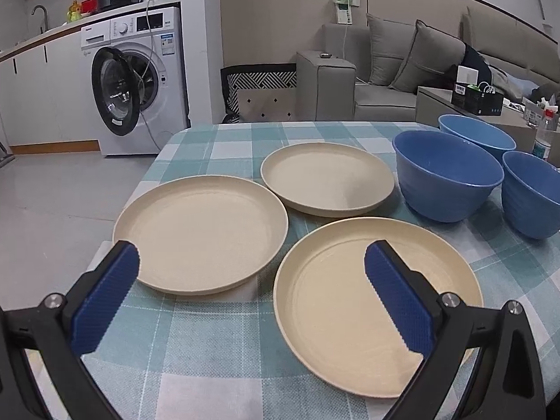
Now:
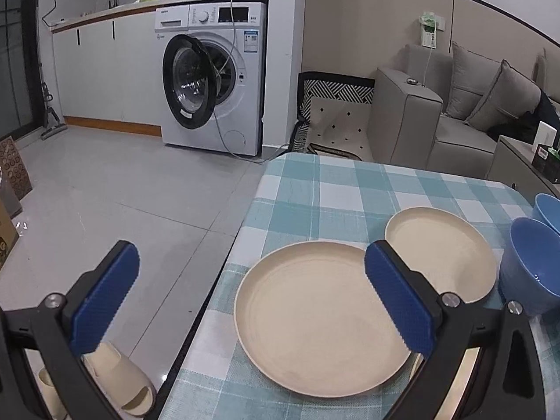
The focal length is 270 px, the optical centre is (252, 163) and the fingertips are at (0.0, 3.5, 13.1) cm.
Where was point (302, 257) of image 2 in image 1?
[185, 191]
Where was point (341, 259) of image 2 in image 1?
[222, 187]
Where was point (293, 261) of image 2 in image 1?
[176, 194]
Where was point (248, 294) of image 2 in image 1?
[131, 223]
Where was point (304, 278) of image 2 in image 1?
[184, 206]
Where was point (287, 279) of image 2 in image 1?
[168, 209]
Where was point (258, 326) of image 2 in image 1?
[138, 246]
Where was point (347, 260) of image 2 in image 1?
[225, 190]
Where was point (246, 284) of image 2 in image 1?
[127, 215]
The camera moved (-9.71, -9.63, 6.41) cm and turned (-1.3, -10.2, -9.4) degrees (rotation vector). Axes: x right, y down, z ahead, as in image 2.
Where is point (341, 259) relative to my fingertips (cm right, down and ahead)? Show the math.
Match in image 1: (222, 187)
Lens distortion: too large to triangulate
Estimated depth ≈ 31.6 cm
Right of the camera ≈ 11.5 cm
Down from the camera ≈ 12.2 cm
From the fingertips = (right, down, depth) - fingertips = (11.5, 12.2, 31.6) - (0.0, 3.5, 13.1) = (11.5, 8.7, 18.5) cm
Between the fingers? no
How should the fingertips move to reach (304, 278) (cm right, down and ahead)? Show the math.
Match in image 1: (184, 206)
Lens distortion: too large to triangulate
Estimated depth ≈ 29.5 cm
Right of the camera ≈ 6.2 cm
Down from the camera ≈ 13.6 cm
From the fingertips = (right, down, depth) - fingertips = (6.2, 13.6, 29.5) - (0.0, 3.5, 13.1) = (6.2, 10.1, 16.4) cm
Between the fingers? no
